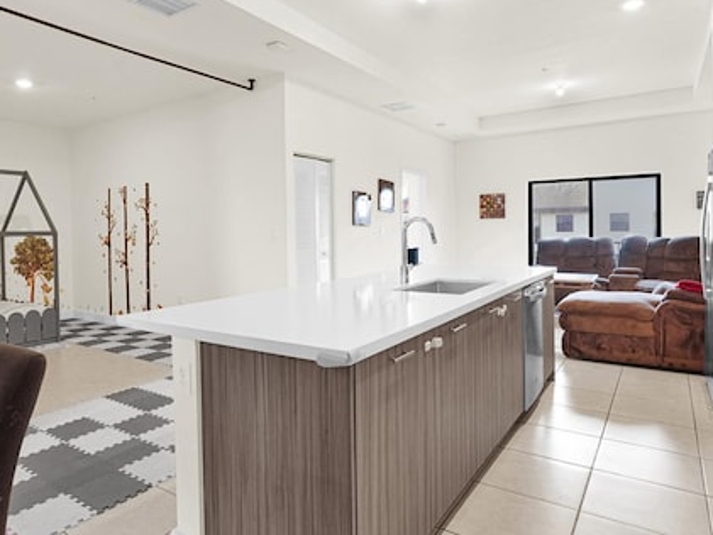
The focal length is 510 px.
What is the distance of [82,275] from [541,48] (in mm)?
6351

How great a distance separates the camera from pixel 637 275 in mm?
6477

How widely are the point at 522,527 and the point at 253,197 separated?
382 centimetres

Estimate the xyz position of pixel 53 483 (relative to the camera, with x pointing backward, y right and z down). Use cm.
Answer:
(-235, -142, 101)

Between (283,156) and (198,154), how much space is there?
4.17 feet

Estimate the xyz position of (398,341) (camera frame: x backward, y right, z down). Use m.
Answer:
(-1.57, 0.12, 0.22)

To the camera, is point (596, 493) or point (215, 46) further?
point (215, 46)

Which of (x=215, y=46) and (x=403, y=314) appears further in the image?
(x=215, y=46)

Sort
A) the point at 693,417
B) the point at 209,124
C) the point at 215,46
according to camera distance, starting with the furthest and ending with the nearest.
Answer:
1. the point at 209,124
2. the point at 215,46
3. the point at 693,417

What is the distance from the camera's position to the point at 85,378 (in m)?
3.94

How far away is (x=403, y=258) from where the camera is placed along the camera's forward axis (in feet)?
9.55

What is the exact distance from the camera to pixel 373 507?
152 cm

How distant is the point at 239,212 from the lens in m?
5.22

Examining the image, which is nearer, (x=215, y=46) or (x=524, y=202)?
(x=215, y=46)

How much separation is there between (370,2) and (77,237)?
17.7 feet

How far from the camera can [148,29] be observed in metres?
3.57

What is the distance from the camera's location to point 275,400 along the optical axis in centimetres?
152

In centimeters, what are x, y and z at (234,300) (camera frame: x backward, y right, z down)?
(-217, -53, 14)

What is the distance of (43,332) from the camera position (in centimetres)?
501

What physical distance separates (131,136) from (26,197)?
1430 millimetres

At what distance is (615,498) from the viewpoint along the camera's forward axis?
2.38 meters

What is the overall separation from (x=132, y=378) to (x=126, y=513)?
2.03 m

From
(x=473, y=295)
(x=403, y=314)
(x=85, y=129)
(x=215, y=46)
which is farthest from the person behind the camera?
(x=85, y=129)
